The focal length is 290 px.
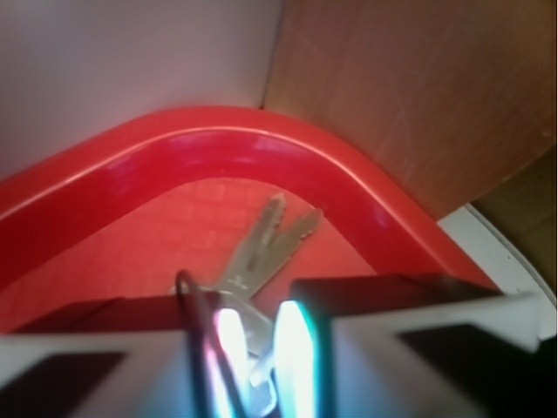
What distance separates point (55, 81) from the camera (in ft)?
0.20

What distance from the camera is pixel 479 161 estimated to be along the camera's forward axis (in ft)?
0.20

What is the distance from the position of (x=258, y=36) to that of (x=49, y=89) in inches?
2.29

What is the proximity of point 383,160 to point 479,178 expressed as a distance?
0.02 metres

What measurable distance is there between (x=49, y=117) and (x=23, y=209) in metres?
0.02

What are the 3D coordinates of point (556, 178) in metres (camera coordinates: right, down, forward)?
(0.098, -0.012, 0.085)

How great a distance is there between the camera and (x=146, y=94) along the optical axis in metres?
0.08

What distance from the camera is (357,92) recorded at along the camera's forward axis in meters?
0.07

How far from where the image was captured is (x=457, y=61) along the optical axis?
0.05 meters

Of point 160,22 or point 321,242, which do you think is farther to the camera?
point 321,242

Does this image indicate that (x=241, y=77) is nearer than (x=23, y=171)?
No

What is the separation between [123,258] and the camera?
0.08m

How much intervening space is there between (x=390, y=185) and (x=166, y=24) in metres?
0.07

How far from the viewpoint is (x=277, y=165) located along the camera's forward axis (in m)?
0.09

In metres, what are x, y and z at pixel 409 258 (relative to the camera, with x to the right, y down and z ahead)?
(0.039, 0.012, 0.077)

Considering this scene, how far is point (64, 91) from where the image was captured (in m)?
0.06

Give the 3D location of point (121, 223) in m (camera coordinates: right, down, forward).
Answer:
(-0.043, 0.003, 0.085)

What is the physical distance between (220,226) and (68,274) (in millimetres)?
44

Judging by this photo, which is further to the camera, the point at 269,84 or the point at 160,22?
the point at 269,84

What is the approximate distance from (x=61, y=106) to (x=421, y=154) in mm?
89

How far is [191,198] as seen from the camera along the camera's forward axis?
91 mm
